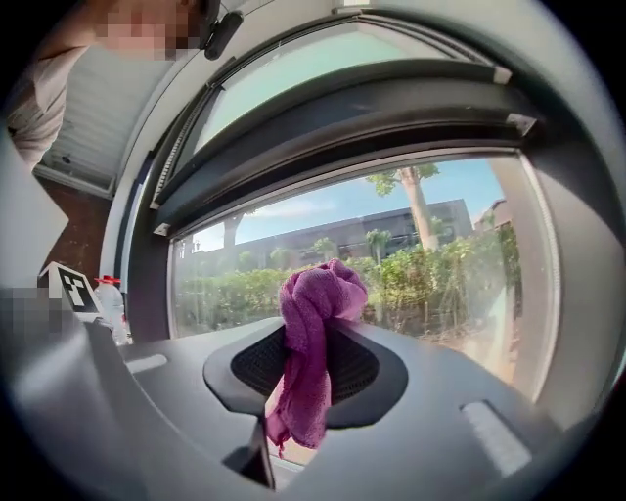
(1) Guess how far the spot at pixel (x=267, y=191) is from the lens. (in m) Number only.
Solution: 0.229
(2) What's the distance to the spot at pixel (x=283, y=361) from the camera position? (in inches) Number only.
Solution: 3.4
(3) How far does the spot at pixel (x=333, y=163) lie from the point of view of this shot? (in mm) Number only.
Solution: 186
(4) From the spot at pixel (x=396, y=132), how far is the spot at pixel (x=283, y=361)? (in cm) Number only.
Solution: 26.5
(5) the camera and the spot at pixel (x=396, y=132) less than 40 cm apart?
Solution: yes
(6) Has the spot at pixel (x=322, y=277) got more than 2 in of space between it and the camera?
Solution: yes
